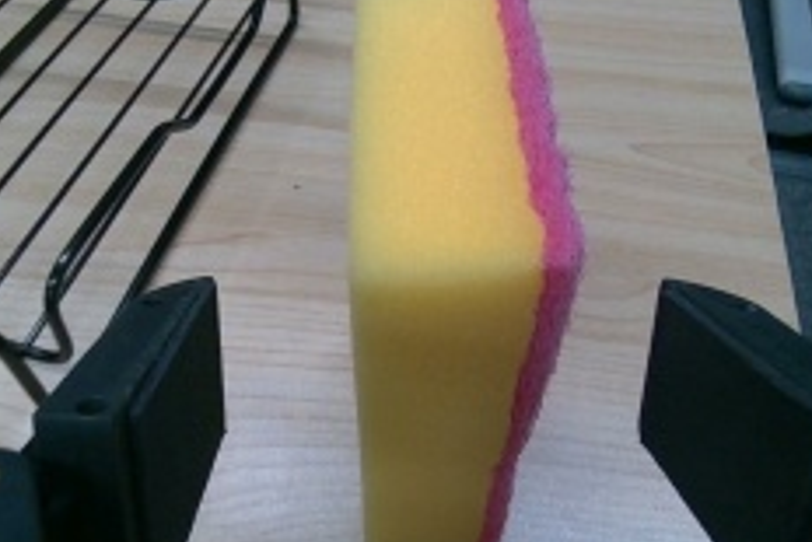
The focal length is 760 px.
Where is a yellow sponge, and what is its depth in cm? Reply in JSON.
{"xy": [446, 264], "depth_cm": 9.4}
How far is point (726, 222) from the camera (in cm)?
24.1
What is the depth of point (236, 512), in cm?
18.8
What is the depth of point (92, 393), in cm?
7.2
